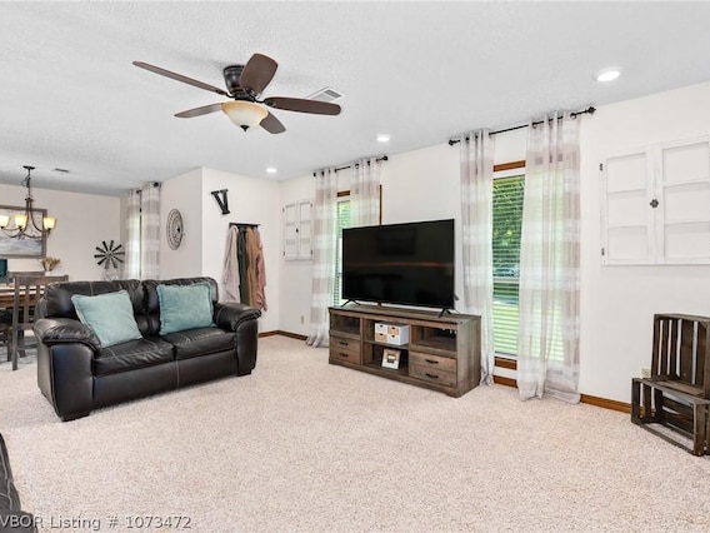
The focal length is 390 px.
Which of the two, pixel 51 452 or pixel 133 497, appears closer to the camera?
pixel 133 497

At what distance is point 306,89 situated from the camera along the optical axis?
291 centimetres

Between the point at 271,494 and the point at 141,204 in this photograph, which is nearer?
the point at 271,494

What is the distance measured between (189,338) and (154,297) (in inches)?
28.9

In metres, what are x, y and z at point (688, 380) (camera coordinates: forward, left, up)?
(2.58, -2.28, -0.78)

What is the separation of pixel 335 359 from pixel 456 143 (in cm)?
269

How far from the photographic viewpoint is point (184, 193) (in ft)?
19.0

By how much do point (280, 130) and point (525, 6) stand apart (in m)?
1.82

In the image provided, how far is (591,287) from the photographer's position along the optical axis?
319 centimetres

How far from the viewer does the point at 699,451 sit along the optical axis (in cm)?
226

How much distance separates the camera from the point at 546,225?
333cm

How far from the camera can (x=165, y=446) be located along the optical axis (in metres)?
2.50

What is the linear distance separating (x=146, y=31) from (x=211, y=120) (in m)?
1.43

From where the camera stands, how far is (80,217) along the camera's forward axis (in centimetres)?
717

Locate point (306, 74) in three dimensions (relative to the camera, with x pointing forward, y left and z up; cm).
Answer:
(268, 33, 132)

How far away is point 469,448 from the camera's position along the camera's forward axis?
2431 millimetres

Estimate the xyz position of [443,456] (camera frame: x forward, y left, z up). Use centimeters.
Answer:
(234, -54, -115)

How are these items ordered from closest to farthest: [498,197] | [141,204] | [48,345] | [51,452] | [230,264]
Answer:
[51,452], [48,345], [498,197], [230,264], [141,204]

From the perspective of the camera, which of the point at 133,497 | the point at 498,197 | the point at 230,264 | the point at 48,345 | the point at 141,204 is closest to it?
the point at 133,497

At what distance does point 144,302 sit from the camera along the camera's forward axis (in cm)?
396

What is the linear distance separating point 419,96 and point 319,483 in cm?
275

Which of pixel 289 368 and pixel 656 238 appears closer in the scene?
pixel 656 238

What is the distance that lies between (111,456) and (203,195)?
374cm
